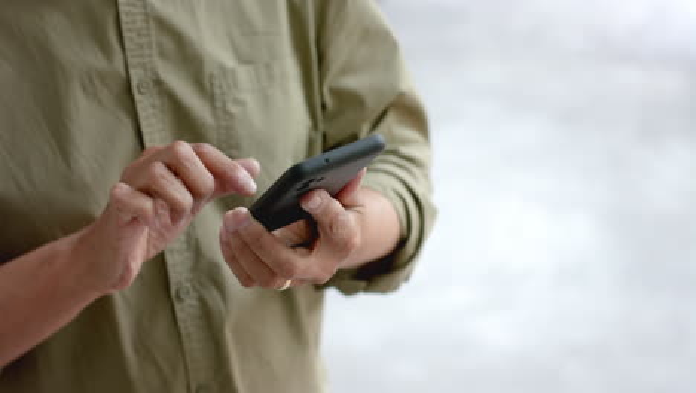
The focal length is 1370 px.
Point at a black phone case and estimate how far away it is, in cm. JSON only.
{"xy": [314, 179], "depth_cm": 117.6}
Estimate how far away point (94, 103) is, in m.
1.305
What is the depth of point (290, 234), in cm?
130.8
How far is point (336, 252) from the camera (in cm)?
126.1
